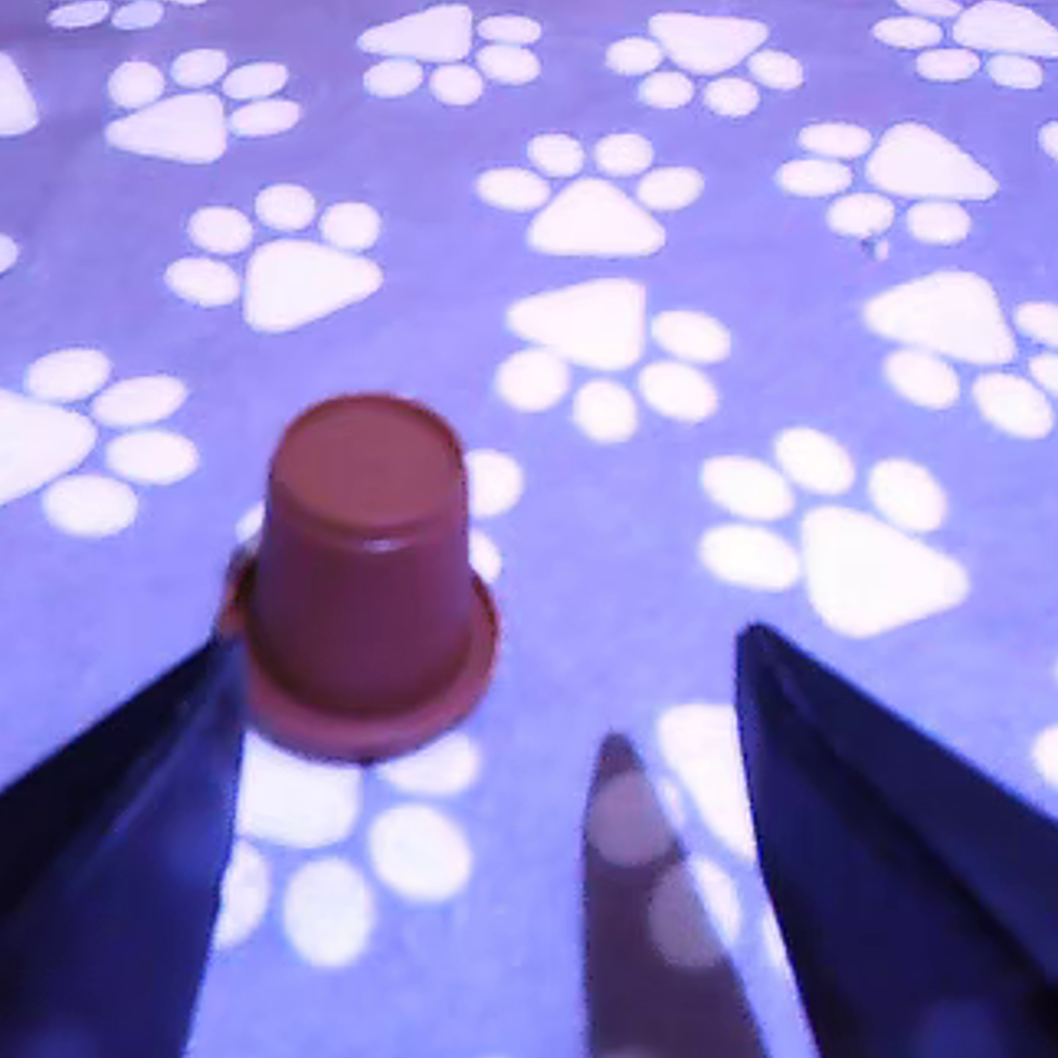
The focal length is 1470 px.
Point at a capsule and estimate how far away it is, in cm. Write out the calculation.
Location: (358, 571)
Opposite edges: (313, 406), (389, 758)
Span in the image = √((389 - 313)² + (758 - 406)²) = 360 px
True span ≈ 3.8 cm
Depth = focal length · true span / span in the image = 1470 · 3.8 / 360 = 15.5 cm
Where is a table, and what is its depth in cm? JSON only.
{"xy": [908, 44], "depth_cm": 26.1}
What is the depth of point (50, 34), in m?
0.262
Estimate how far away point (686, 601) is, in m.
0.173
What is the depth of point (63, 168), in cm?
23.3
